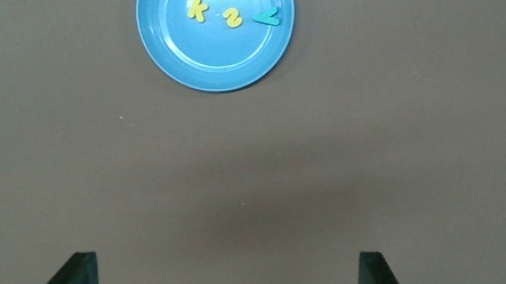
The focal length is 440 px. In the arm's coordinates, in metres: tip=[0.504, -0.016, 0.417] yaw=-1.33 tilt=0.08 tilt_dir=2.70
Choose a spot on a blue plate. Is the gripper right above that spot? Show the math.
Blue plate: at (215, 8)
Spot straight below the gripper: (266, 93)
Error right in the image ≈ -0.063 m
Error up in the image ≈ 0.111 m
Image right, in the arm's axes = (cos(yaw), sin(yaw)) = (cos(-1.33), sin(-1.33)) = (0.238, -0.971)
Image up, in the arm's axes = (-sin(yaw), cos(yaw)) = (0.971, 0.238)
Move = error right × image right + error up × image up = -0.063 × (0.238, -0.971) + 0.111 × (0.971, 0.238) = (0.093, 0.088) m
Target = tip + move = (0.504, -0.016) + (0.093, 0.088) = (0.597, 0.072) m
Distance to move = √(0.093² + 0.088²) = 0.128 m
Lined up (within 0.02 m)? 0.128 ≥ 0.02, so no
